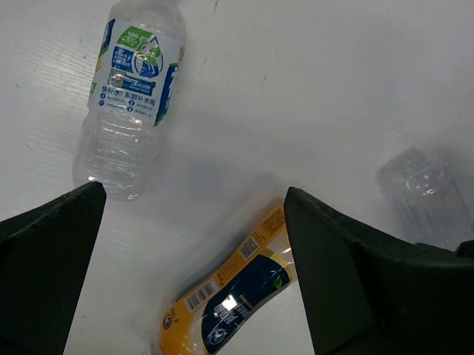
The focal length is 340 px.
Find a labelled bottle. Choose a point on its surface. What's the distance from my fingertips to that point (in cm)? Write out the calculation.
Where the fingertips would meet: pixel (193, 190), depth ~ 14.9 cm
Labelled bottle: pixel (141, 54), depth ~ 25.3 cm
Forward = object depth - fingertip depth = 25.3 - 14.9 = 10.4 cm
Right of the fingertips ~ -4.3 cm
Down from the fingertips ~ -9.2 cm
Total distance = sqrt(forward**2 + right**2 + down**2) = sqrt(10.4**2 + (-4.3)**2 + (-9.2)**2) = 14.5 cm
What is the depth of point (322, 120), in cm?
35.5
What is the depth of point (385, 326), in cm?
6.9
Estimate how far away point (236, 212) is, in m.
0.354
